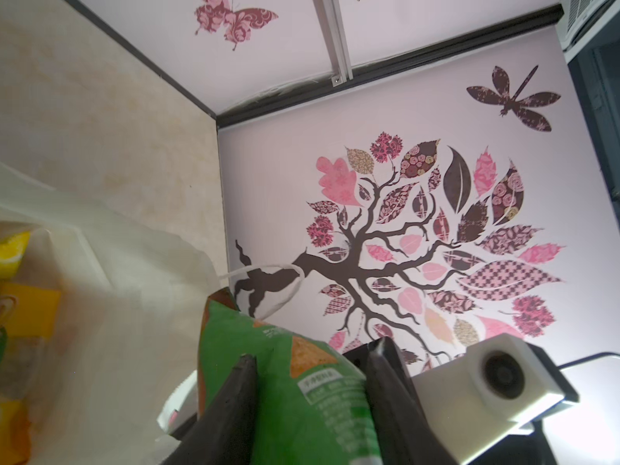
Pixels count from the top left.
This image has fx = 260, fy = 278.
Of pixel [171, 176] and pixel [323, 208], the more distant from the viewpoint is pixel [323, 208].
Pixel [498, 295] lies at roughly 62.2 centimeters from the camera.
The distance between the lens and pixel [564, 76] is 62.0 centimeters.
